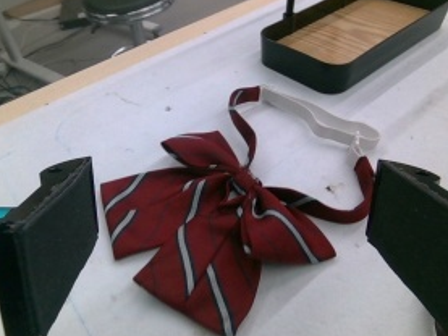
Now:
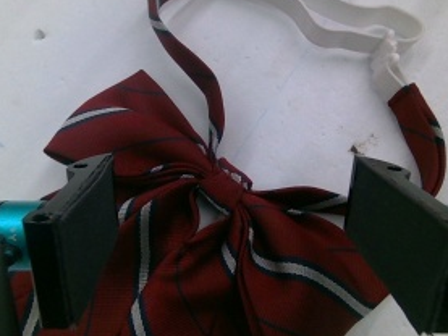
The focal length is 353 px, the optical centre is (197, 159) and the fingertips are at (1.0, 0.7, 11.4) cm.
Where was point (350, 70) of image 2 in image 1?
[336, 152]
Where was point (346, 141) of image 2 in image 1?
[325, 183]
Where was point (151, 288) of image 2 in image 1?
[193, 220]
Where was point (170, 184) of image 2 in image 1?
[217, 174]
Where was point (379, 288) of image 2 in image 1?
[327, 251]
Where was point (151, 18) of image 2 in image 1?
[229, 105]
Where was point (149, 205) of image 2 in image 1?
[203, 182]
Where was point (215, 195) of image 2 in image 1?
[240, 183]
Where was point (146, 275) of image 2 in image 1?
[192, 215]
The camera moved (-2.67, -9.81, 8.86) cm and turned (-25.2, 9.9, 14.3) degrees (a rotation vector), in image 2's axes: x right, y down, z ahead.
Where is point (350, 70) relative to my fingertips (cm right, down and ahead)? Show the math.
Match in image 1: (336, 152)
Lens distortion: small
Corrected for the turn = (336, 152) rotated by (25.2, -9.9, -14.3) degrees = (256, -41)
Shift in y = -41 − 70 = -111 px
Pixels from centre = -41 − 159 = -200 px
Depth = (focal length × move down − pixels from centre × move ahead) ÷ shift = (353 × (-9.81) − (-200) × 8.86) ÷ (-111) = (-3462.93 − (-1772)) ÷ (-111) = -1690.93 ÷ (-111) = 15.2 cm
Right of the camera = (x − centre x) × depth ÷ focal length = (350 − 197) × 15.2 ÷ 353 = 6.6 cm
Down from the camera = (y − centre y) × depth ÷ focal length = (70 − 159) × 15.2 ÷ 353 = -3.8 cm
Offset = (right, down, depth) − fingertips = (6.6, -3.8, 15.2) − (1.0, 0.7, 11.4) = (5.6, -4.5, 3.8) cm
Would closing now pinch that exact spot? no
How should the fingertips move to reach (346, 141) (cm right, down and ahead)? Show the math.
Match in image 1: (325, 183)
Lens distortion: small
Corrected for the turn = (325, 183) rotated by (25.2, -9.9, -14.3) degrees = (249, -2)
Shift in y = -2 − 141 = -143 px
Pixels from centre = -2 − 159 = -161 px
Depth = (focal length × move down − pixels from centre × move ahead) ÷ shift = (353 × (-9.81) − (-161) × 8.86) ÷ (-143) = (-3462.93 − (-1426.46)) ÷ (-143) = -2036.47 ÷ (-143) = 14.2 cm
Right of the camera = (x − centre x) × depth ÷ focal length = (346 − 197) × 14.2 ÷ 353 = 6.0 cm
Down from the camera = (y − centre y) × depth ÷ focal length = (141 − 159) × 14.2 ÷ 353 = -0.7 cm
Offset = (right, down, depth) − fingertips = (6.0, -0.7, 14.2) − (1.0, 0.7, 11.4) = (5.0, -1.4, 2.8) cm
Would closing now pinch that exact spot? no
